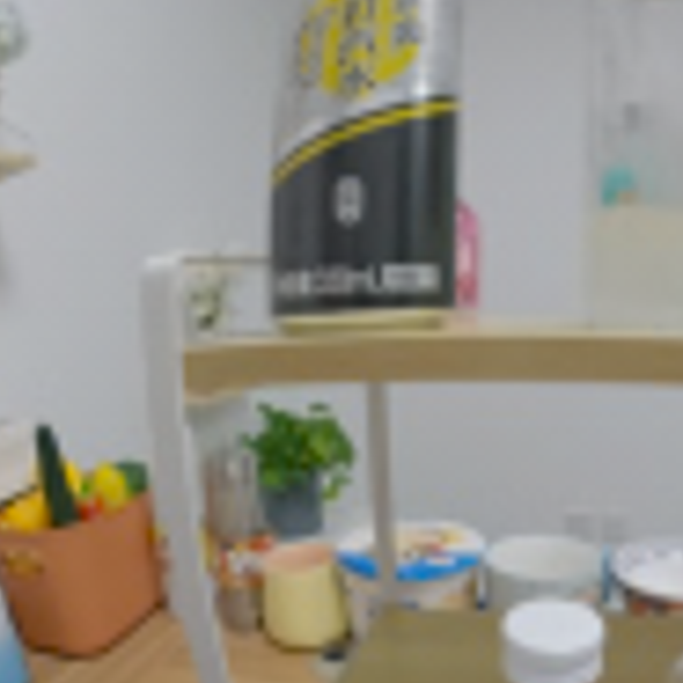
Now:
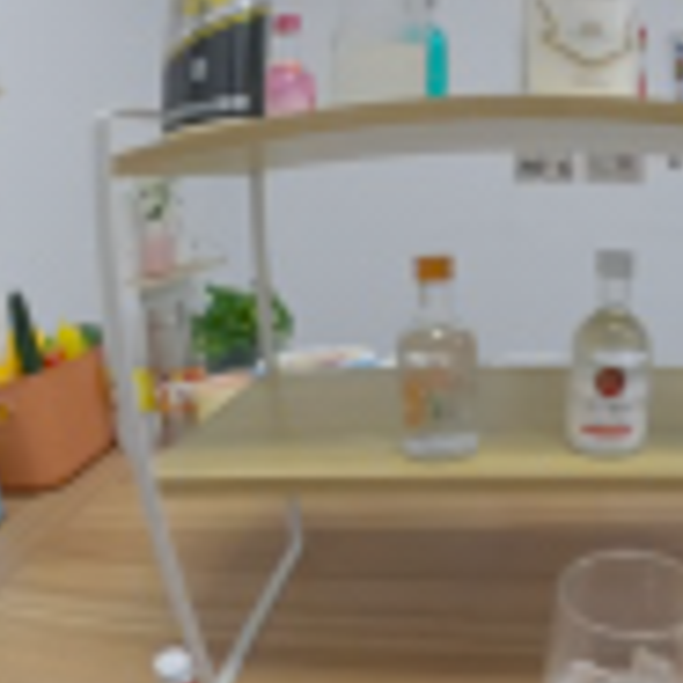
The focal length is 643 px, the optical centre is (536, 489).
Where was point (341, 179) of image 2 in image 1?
hidden
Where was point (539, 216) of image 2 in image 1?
hidden
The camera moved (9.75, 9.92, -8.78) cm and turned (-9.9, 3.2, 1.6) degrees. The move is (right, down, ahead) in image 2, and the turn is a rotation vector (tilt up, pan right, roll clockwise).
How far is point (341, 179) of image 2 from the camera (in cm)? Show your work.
In image 1: hidden, so can't triangulate
Depth by eye ≈ 184.0 cm
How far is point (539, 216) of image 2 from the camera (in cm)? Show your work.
In image 1: hidden, so can't triangulate
Depth by eye ≈ 191.6 cm
